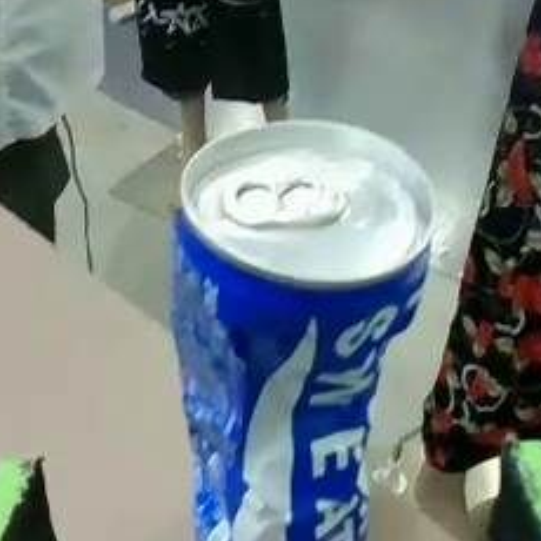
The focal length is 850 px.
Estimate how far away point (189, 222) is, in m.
0.16
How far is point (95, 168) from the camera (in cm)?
192.2
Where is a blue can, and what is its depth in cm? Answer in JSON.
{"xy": [302, 351], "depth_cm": 16.3}
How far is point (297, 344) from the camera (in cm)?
16.2
